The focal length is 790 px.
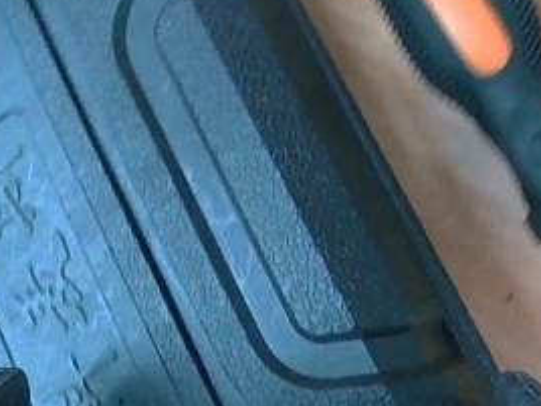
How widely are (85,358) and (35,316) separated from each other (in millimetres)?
16

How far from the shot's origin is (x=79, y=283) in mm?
165

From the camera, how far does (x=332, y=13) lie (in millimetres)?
218

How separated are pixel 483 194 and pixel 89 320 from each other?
0.333 feet

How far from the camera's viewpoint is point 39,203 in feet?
0.56

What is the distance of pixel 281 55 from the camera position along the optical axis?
0.505 feet

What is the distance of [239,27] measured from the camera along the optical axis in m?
0.15

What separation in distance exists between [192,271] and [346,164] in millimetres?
36

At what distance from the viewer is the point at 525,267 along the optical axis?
193 millimetres

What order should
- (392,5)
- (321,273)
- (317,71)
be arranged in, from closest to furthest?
(321,273) → (317,71) → (392,5)

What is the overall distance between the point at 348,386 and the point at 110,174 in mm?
66

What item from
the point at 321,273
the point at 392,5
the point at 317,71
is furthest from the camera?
the point at 392,5

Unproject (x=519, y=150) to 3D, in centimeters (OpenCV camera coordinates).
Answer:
(5.4, -1.1, 17.2)

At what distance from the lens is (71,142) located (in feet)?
0.55

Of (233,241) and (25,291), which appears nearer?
(233,241)

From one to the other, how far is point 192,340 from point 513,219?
0.295ft

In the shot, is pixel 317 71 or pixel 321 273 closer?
pixel 321 273

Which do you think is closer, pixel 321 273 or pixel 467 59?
pixel 321 273

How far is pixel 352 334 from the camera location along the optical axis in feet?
0.45

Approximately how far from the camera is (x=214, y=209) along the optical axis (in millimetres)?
151

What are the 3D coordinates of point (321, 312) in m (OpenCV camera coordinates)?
(0.009, 0.020, 0.139)

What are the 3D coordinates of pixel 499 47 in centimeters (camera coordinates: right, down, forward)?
(4.9, -3.3, 17.1)
